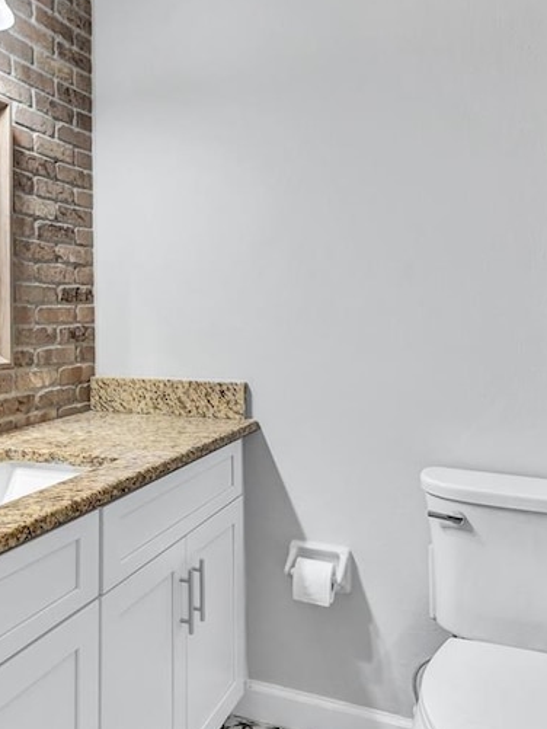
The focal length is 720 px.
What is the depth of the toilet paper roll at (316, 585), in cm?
201.4
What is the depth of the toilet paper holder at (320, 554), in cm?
208.8
